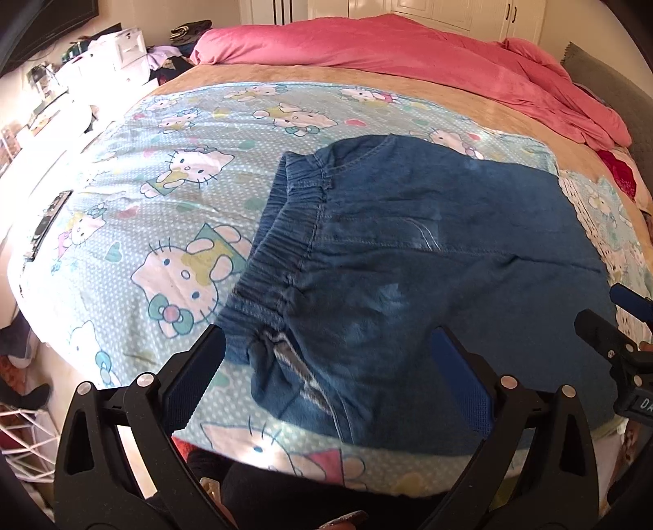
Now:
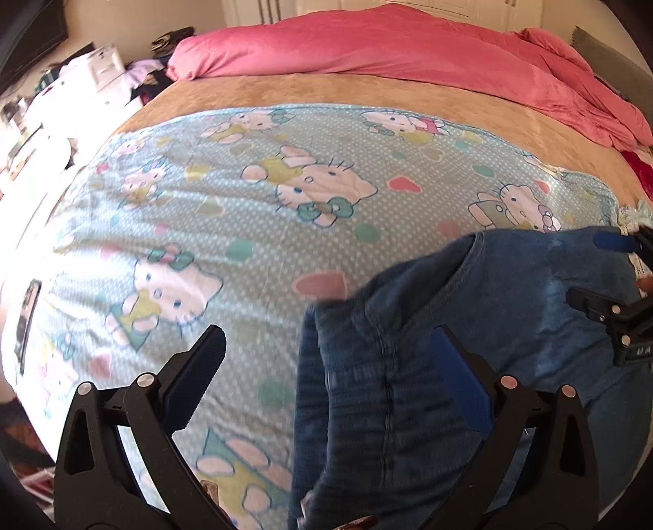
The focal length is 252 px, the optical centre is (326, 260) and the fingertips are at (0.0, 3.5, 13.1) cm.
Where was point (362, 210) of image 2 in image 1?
[325, 131]
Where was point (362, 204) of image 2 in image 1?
[325, 129]
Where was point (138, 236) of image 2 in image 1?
[176, 144]
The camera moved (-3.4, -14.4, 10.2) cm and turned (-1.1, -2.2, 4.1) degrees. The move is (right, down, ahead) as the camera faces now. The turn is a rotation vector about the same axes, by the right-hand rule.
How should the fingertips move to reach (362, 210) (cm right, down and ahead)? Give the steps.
In image 1: (325, 131)
Lens distortion: too large to triangulate
Depth: about 21.4 cm
Right of the camera = (x - centre x) * depth / focal length = (362 - 326) * 21.4 / 252 = 3.1 cm
Down from the camera = (y - centre y) * depth / focal length = (210 - 260) * 21.4 / 252 = -4.2 cm
From the fingertips = (right, down, depth) - fingertips = (3.1, -4.2, 21.4) - (0.0, 3.5, 13.1) = (3.1, -7.7, 8.3) cm
Is that point where the fingertips would close? no
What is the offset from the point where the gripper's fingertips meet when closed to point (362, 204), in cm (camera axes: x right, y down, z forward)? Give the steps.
In image 1: (325, 129)
Lens distortion: too large to triangulate
Depth: about 21.8 cm
Right of the camera = (x - centre x) * depth / focal length = (362 - 326) * 21.8 / 252 = 3.1 cm
Down from the camera = (y - centre y) * depth / focal length = (204 - 260) * 21.8 / 252 = -4.8 cm
From the fingertips = (right, down, depth) - fingertips = (3.1, -4.8, 21.8) - (0.0, 3.5, 13.1) = (3.1, -8.3, 8.7) cm
Is that point where the fingertips would close? no
